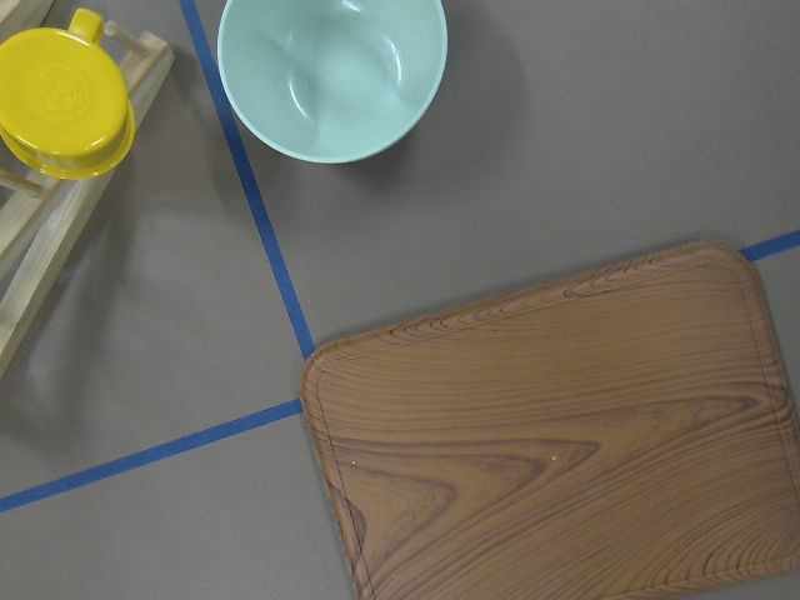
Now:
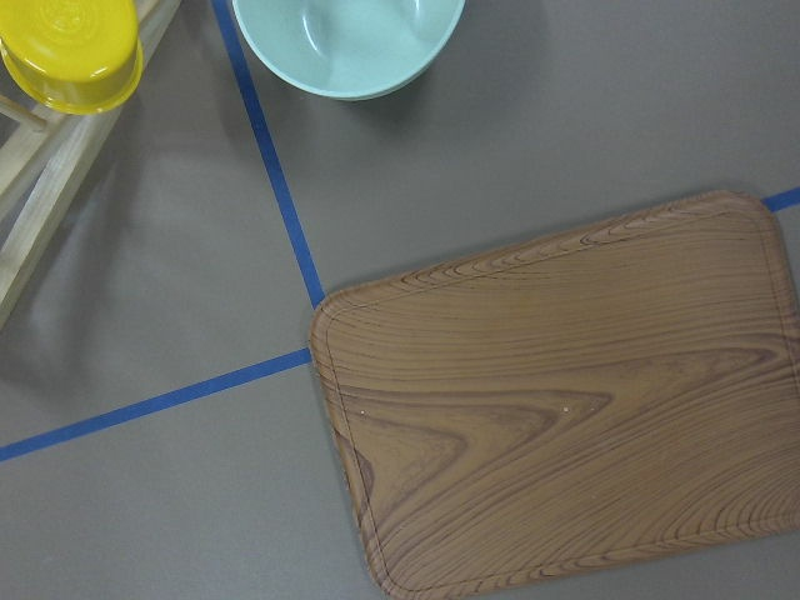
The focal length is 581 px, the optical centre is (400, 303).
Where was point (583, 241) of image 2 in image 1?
[566, 293]
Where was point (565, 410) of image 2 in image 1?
[553, 459]
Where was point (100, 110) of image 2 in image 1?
[94, 174]
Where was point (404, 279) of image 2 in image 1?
[392, 331]
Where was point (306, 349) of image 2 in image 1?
[298, 400]
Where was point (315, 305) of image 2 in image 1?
[306, 357]
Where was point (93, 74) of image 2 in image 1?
[86, 147]
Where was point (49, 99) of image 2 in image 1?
[43, 166]
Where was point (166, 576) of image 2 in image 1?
out of view
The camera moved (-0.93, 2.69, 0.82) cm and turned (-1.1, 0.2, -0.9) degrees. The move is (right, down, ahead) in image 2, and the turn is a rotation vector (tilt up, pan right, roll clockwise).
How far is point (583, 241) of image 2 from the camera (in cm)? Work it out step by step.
Same point in image 1: (566, 293)
Lens distortion: small
Corrected for the turn = (566, 293) rotated by (1.1, -0.2, 0.9) degrees = (564, 284)
Disparity in y = 284 - 241 = 43 px
Pixels from centre = 284 - 303 = -19 px
Depth = (focal length · move down - pixels from centre · move ahead) / disparity = (581 · 2.69 - (-19) · 0.82) / 43 = (1562.89 - (-15.58)) / 43 = 1578.47 / 43 = 36.7 cm
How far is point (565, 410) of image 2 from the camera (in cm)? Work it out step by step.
Same point in image 1: (553, 459)
Lens distortion: small
Corrected for the turn = (553, 459) rotated by (1.1, -0.2, 0.9) degrees = (548, 449)
Disparity in y = 449 - 410 = 39 px
Pixels from centre = 449 - 303 = 146 px
Depth = (focal length · move down - pixels from centre · move ahead) / disparity = (581 · 2.69 - 146 · 0.82) / 39 = (1562.89 - 119.72) / 39 = 1443.17 / 39 = 37.0 cm
